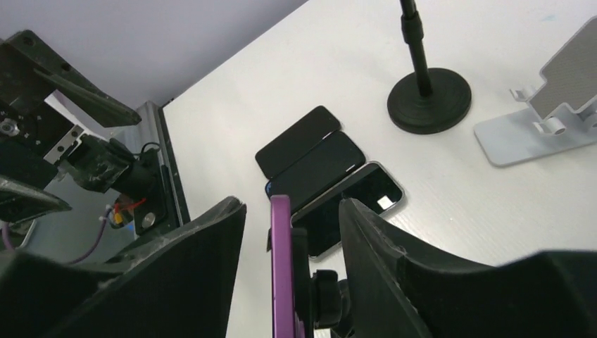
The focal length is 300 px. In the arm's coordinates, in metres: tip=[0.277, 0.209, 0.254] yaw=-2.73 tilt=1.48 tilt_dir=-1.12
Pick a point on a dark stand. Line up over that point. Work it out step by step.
Dark stand: pixel (429, 95)
Spot straight below the gripper: (381, 299)
Offset right in the image ≈ 0.110 m
Offset up in the image ≈ 0.255 m
Image right, in the arm's axes = (cos(yaw), sin(yaw)) = (cos(-2.73), sin(-2.73)) = (-0.916, -0.400)
Image up, in the arm's axes = (-sin(yaw), cos(yaw)) = (0.400, -0.916)
Move = offset right × image right + offset up × image up = 0.110 × (-0.916, -0.400) + 0.255 × (0.400, -0.916) = (0.001, -0.278) m
Target = tip + move = (0.277, 0.209) + (0.001, -0.278) = (0.278, -0.069) m
Length of the move = √(0.001² + (-0.278)²) = 0.278 m
Lined up before the move (within 0.02 m)? 0.278 ≥ 0.02, so no
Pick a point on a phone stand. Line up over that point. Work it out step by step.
Phone stand: pixel (552, 127)
Spot straight below the gripper: (381, 299)
Offset right in the image ≈ 0.205 m
Offset up in the image ≈ 0.139 m
Image right, in the arm's axes = (cos(yaw), sin(yaw)) = (cos(-2.73), sin(-2.73)) = (-0.916, -0.400)
Image up, in the arm's axes = (-sin(yaw), cos(yaw)) = (0.400, -0.916)
Move = offset right × image right + offset up × image up = 0.205 × (-0.916, -0.400) + 0.139 × (0.400, -0.916) = (-0.132, -0.209) m
Target = tip + move = (0.277, 0.209) + (-0.132, -0.209) = (0.145, 0.000) m
Length of the move = √((-0.132)² + (-0.209)²) = 0.247 m
Lined up before the move (within 0.02 m)? 0.247 ≥ 0.02, so no
